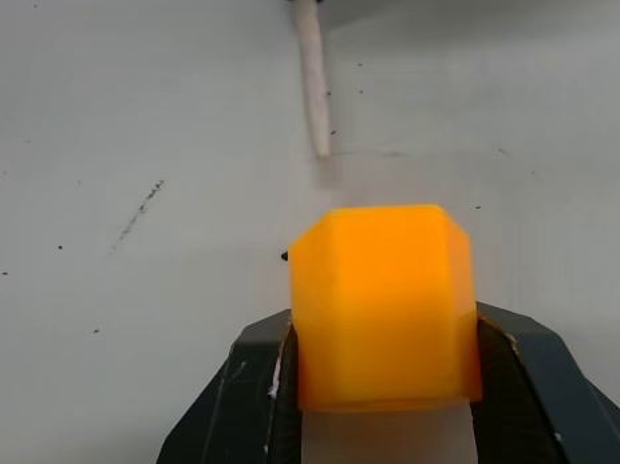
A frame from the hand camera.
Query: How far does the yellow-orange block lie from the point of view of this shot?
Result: Roughly 3.2 inches
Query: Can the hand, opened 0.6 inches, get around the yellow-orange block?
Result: No
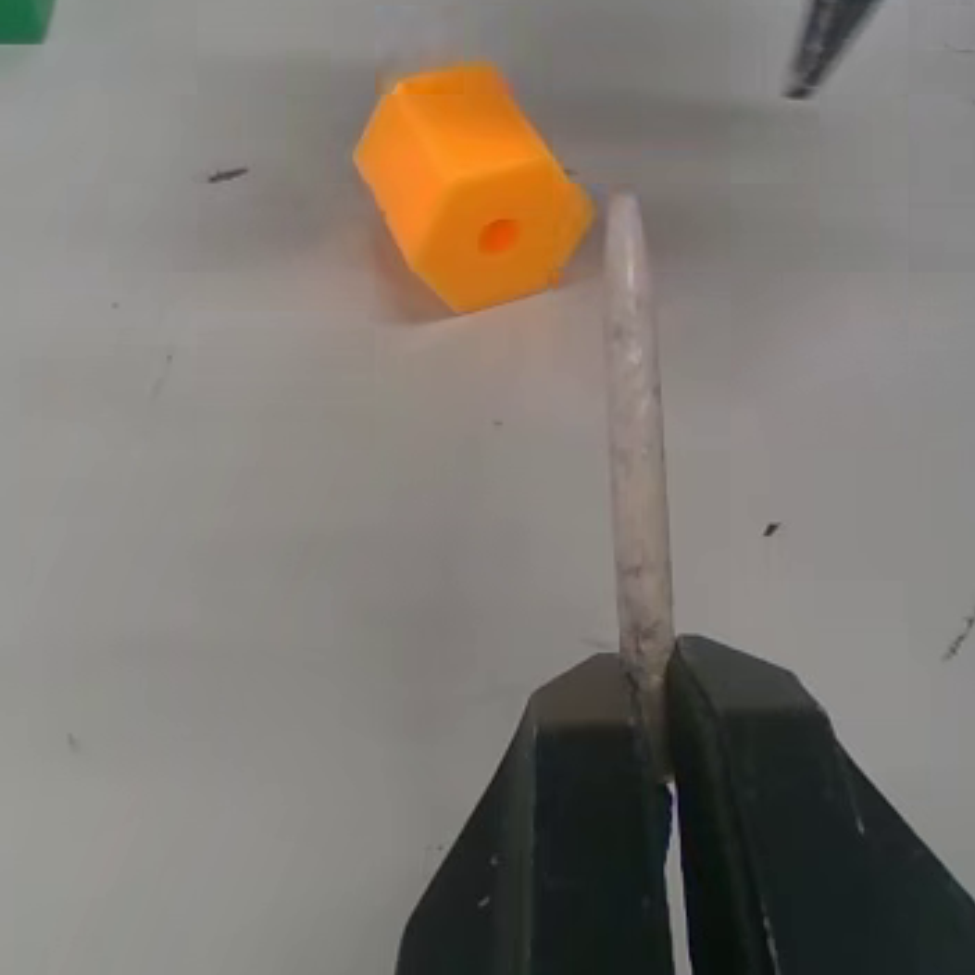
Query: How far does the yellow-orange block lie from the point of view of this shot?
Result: Roughly 6.5 inches
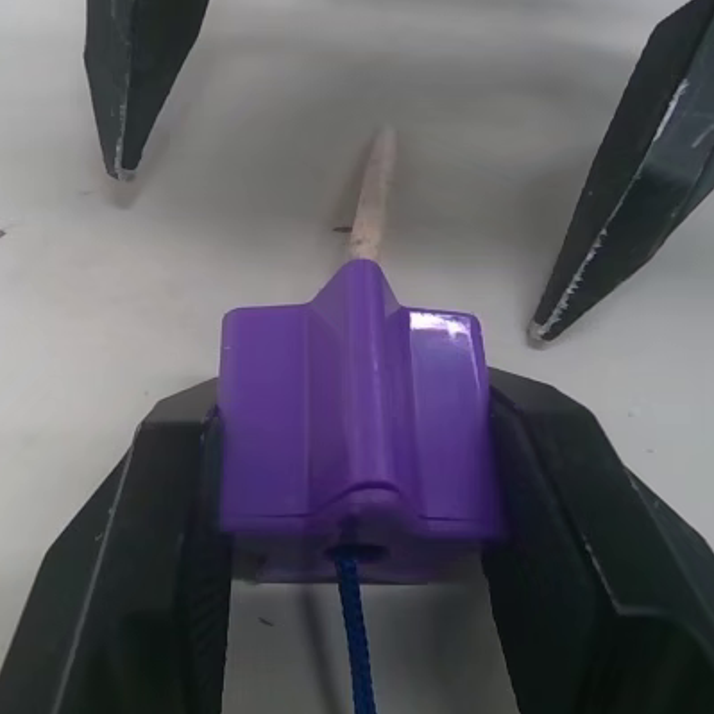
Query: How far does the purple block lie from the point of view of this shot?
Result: Roughly 2.9 inches
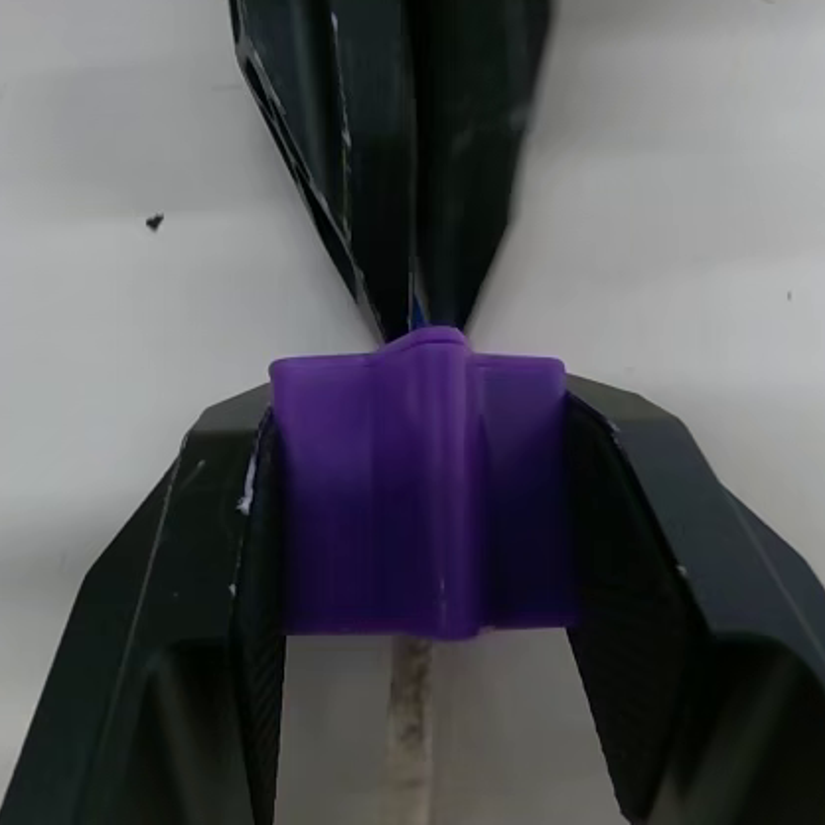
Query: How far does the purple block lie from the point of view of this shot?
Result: Roughly 3.0 inches
